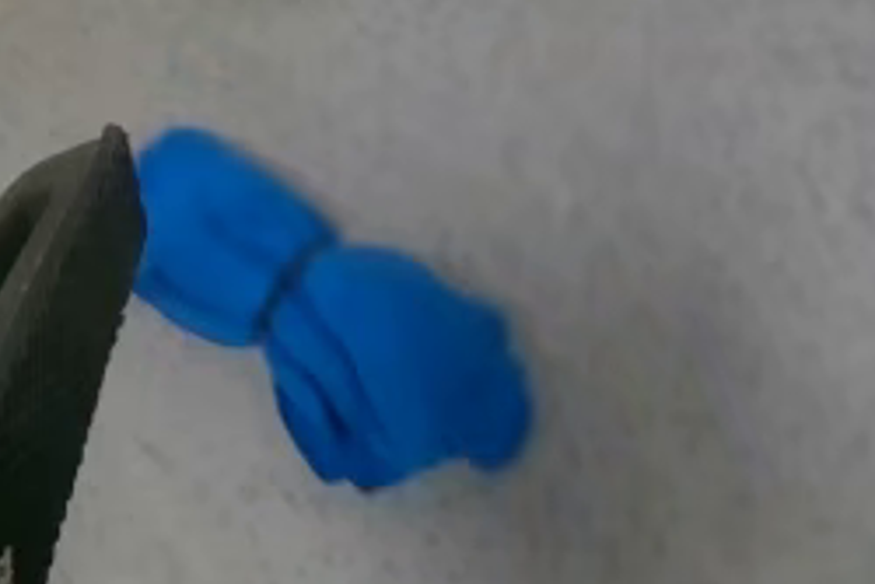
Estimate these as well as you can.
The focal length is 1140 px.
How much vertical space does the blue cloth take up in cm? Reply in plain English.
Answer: As it sits, the blue cloth is 5.1 centimeters tall.
